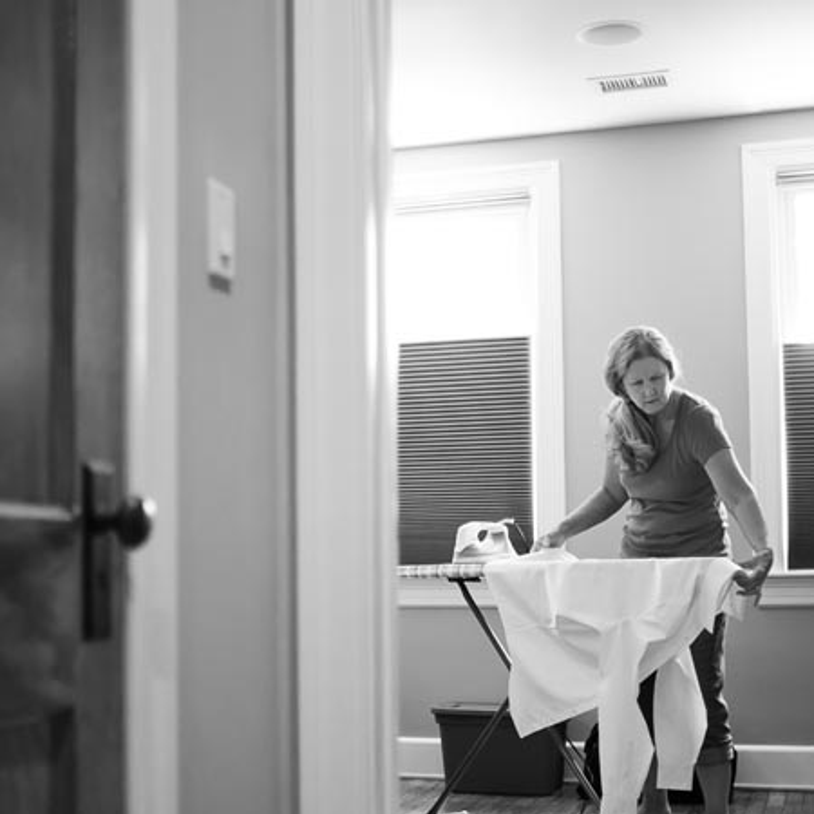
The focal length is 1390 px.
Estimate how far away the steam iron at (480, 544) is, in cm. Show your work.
Edge pixels: (452, 554), (516, 552)
Actual size parallel to the image plane ≈ 20.1 cm
Size in pixels = √((516 - 452)² + (554 - 552)²) = 64 px
Distance from the camera = focal length × actual size / size in pixels = 1390 × 20.1 / 64 = 436.5 cm
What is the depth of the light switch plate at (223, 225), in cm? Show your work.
Edge pixels: (220, 180), (222, 283)
Actual size parallel to the image plane ≈ 12.2 cm
Size in pixels = √((222 - 220)² + (283 - 180)²) = 103 px
Distance from the camera = focal length × actual size / size in pixels = 1390 × 12.2 / 103 = 164.6 cm
